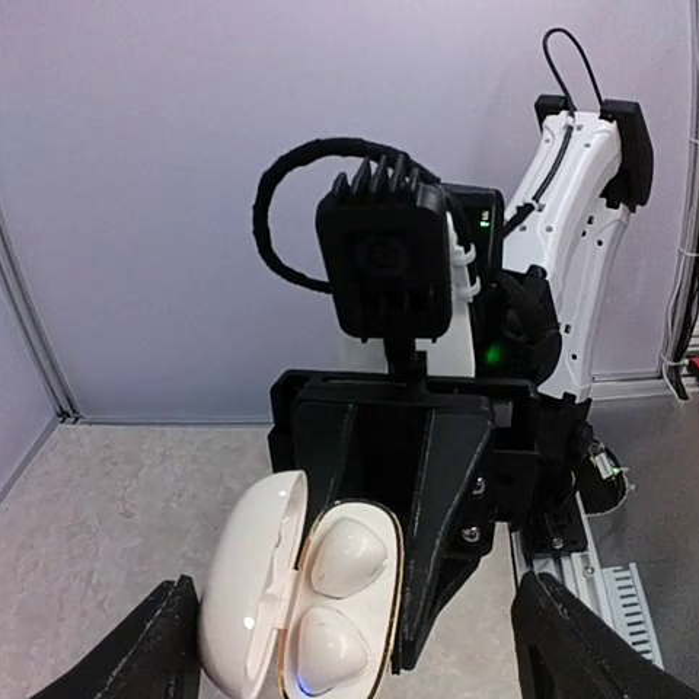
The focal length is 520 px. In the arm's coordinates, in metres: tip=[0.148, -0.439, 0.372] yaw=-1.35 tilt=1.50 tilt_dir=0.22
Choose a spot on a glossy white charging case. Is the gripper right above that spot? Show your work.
Glossy white charging case: at (262, 597)
Spot straight below the gripper: (358, 617)
Error right in the picture ≈ -0.017 m
Error up in the picture ≈ -0.002 m
Picture right, in the arm's axes = (cos(yaw), sin(yaw)) = (cos(-1.35), sin(-1.35)) = (0.219, -0.976)
Picture up, in the arm's axes = (-sin(yaw), cos(yaw)) = (0.976, 0.219)
Move = error right × picture right + error up × picture up = -0.017 × (0.219, -0.976) + (-0.002) × (0.976, 0.219) = (-0.006, 0.016) m
Goal = tip + move = (0.148, -0.439) + (-0.006, 0.016) = (0.142, -0.423) m
Distance to move = √((-0.006)² + 0.016²) = 0.017 m
Lined up (within 0.02 m)? 0.017 < 0.02, so yes
